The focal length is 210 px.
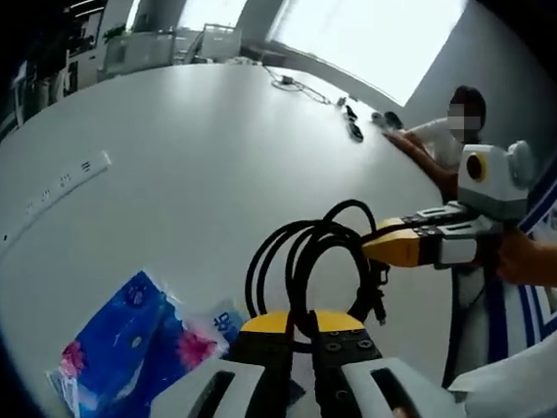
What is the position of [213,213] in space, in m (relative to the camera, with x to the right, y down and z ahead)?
(-0.075, 0.005, 0.235)

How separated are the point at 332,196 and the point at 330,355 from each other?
0.292 meters

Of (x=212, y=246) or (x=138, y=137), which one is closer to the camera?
(x=212, y=246)

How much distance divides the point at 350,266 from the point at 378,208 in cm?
16.8

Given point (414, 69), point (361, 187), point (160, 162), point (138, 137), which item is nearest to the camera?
point (160, 162)

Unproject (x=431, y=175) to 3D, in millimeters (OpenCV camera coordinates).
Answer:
(629, -151, 688)

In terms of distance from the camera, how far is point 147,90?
42.5cm

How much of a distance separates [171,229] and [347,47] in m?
2.245

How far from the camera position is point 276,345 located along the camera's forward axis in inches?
2.73

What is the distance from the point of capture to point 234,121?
16.00 inches

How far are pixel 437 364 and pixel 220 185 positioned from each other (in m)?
0.402

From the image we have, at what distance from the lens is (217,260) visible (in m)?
0.198

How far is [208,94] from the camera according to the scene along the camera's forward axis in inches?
19.09

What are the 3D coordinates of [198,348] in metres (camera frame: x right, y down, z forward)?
(-0.063, 0.102, 0.121)

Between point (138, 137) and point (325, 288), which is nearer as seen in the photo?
point (325, 288)

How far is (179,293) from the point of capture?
6.36 inches

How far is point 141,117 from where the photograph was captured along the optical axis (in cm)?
32.7

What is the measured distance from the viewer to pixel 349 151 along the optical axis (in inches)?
19.57

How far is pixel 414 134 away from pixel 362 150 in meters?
0.531

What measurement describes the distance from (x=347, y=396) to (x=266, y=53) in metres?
2.238

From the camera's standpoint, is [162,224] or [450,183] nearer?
[162,224]

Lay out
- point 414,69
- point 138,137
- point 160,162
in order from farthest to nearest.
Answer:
point 414,69
point 138,137
point 160,162

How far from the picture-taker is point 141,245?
177 mm
